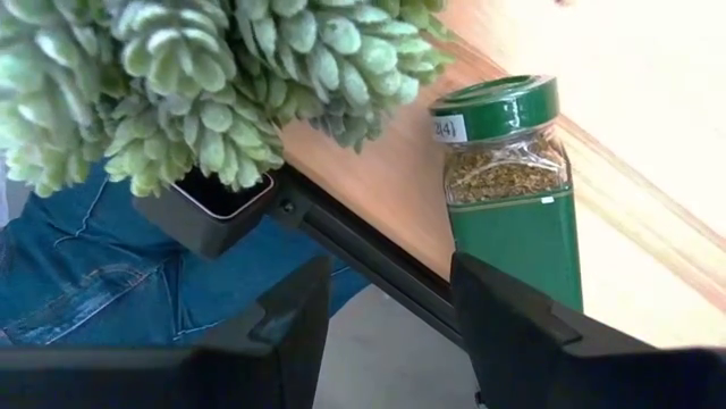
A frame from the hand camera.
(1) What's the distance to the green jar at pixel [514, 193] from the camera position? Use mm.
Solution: Approximately 123 mm.
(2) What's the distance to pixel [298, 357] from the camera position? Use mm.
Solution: Approximately 67 mm.
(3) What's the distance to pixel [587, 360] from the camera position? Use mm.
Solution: Approximately 55 mm.
